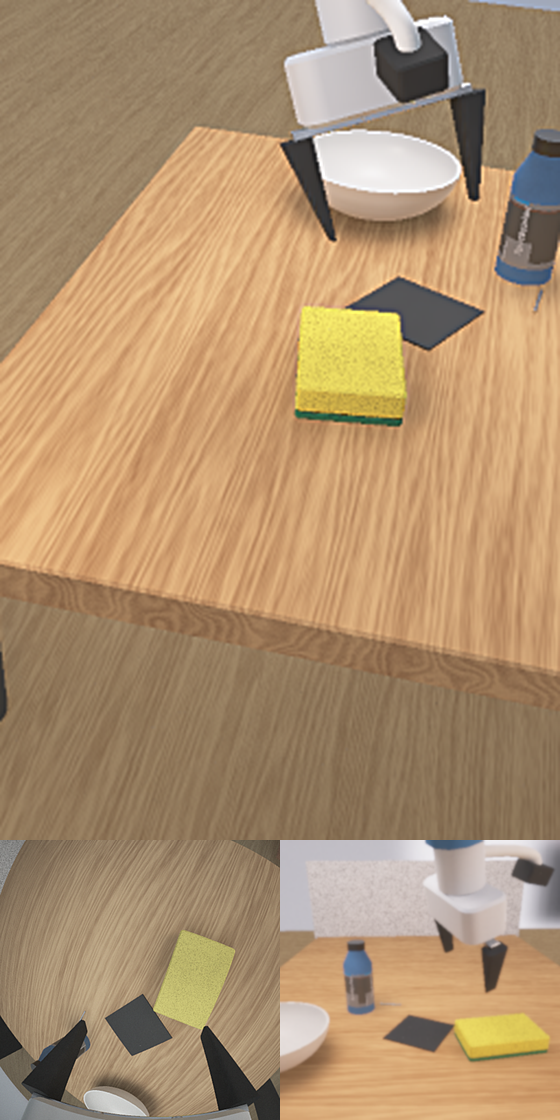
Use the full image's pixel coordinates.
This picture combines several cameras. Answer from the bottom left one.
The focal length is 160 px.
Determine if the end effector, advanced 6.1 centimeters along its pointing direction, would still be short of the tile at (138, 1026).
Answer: Yes
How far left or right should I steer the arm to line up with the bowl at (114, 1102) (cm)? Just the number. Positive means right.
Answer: -7.4
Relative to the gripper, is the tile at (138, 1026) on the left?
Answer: Yes
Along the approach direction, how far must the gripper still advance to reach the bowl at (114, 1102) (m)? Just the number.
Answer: 0.037
